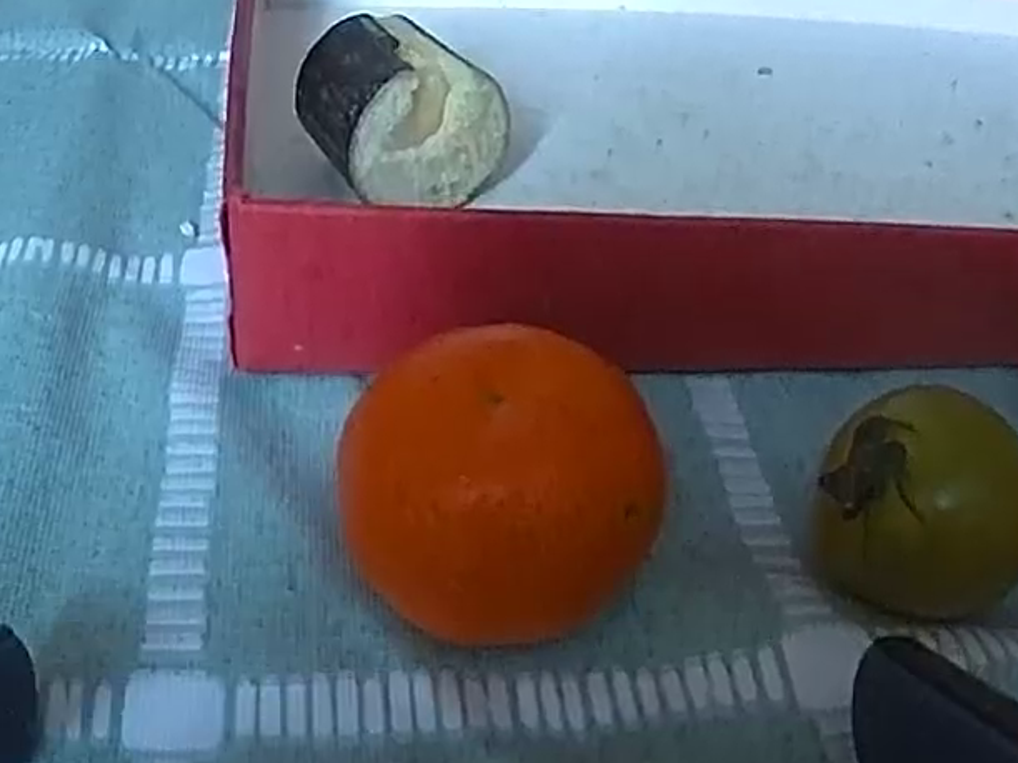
Is a small rightward camera yaw a good way to centre the red box at (900, 44)?
[A] yes
[B] no
[A] yes
To tow the red box at (900, 44) toward the nearer side edge of the picture, do you pull it right?
[A] yes
[B] no
[A] yes
